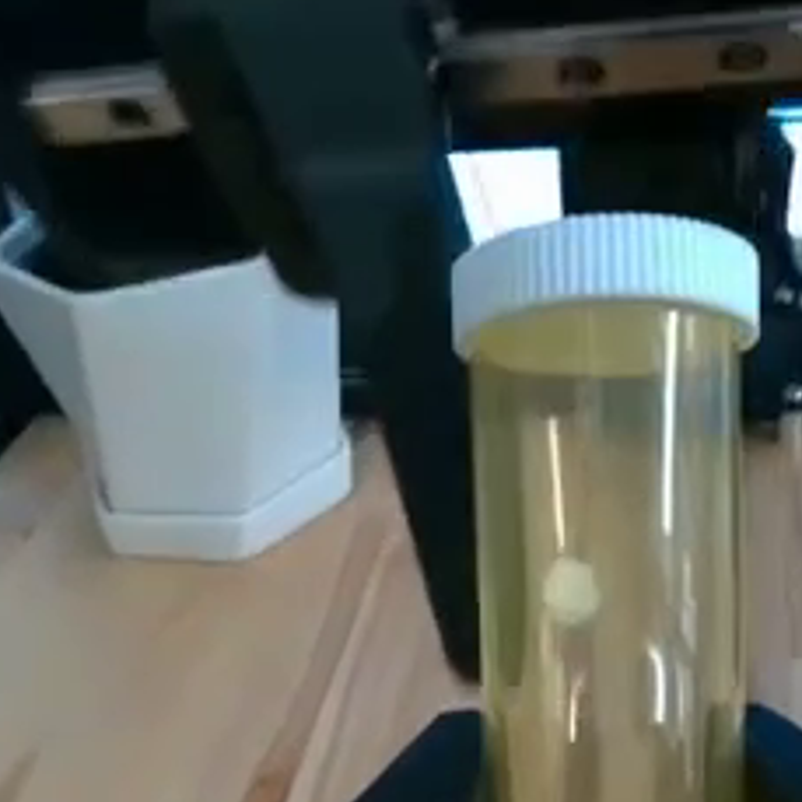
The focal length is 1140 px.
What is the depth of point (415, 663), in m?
0.452
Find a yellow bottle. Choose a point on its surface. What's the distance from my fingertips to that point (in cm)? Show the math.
Where the fingertips would meet: pixel (611, 755), depth ≈ 10.9 cm
Yellow bottle: pixel (607, 299), depth ≈ 9.2 cm
Forward = object depth - fingertip depth = 9.2 - 10.9 = -1.7 cm
Right of the fingertips ≈ -0.2 cm
Down from the fingertips ≈ -4.0 cm
Distance = √(forward² + right² + down²) = √((-1.7)² + (-0.2)² + (-4.0)²) = 4.4 cm
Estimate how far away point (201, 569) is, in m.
0.513
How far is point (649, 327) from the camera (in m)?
0.093
